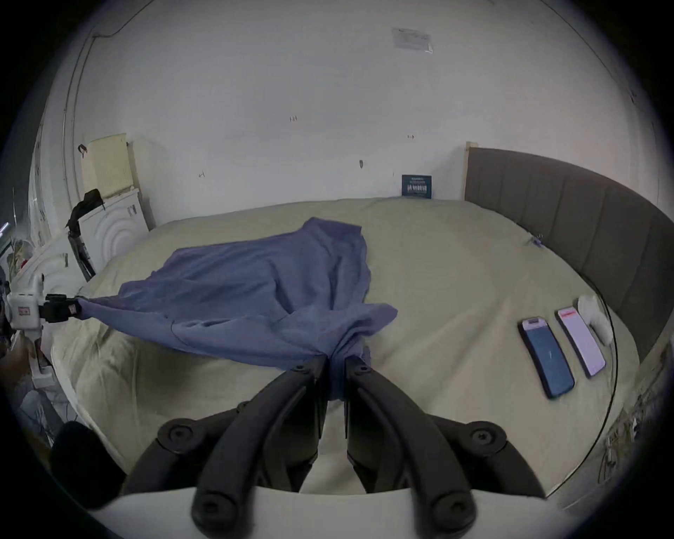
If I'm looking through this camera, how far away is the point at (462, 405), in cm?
~16.2 cm.

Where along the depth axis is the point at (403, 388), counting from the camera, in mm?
~196 mm.

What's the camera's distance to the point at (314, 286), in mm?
~358 mm.

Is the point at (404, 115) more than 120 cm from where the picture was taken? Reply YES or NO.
NO.

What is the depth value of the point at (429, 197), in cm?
~102.6 cm.

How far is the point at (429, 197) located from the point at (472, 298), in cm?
~91.3 cm.

